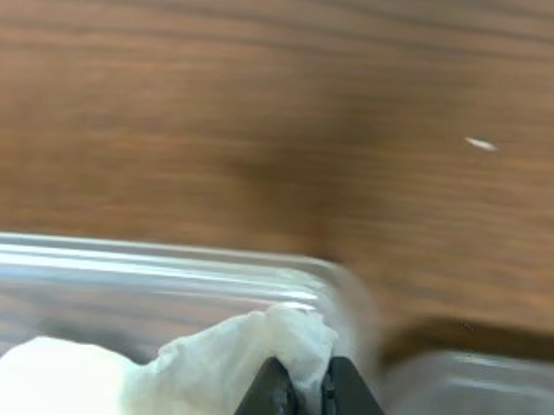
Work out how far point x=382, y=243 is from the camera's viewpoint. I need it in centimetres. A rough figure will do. 28 centimetres
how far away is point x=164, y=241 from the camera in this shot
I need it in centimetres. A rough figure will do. 29 centimetres
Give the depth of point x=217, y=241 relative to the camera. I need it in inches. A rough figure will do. 11 inches
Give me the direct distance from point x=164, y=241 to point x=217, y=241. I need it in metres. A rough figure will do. 0.03 metres
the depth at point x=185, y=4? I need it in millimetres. 321 millimetres
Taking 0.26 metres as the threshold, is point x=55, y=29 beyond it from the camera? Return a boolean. true
